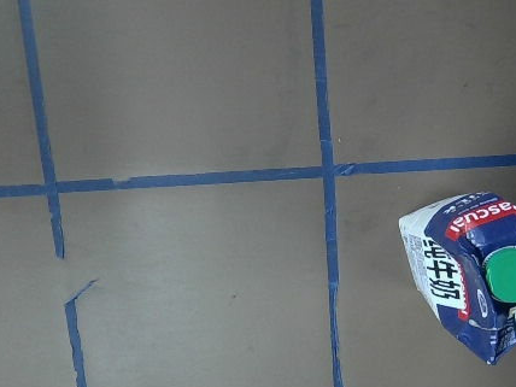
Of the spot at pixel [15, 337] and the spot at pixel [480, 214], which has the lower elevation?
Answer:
the spot at pixel [15, 337]
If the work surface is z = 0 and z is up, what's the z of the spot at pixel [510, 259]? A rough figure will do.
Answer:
about 19 centimeters
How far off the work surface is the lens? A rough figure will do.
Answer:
about 50 centimeters
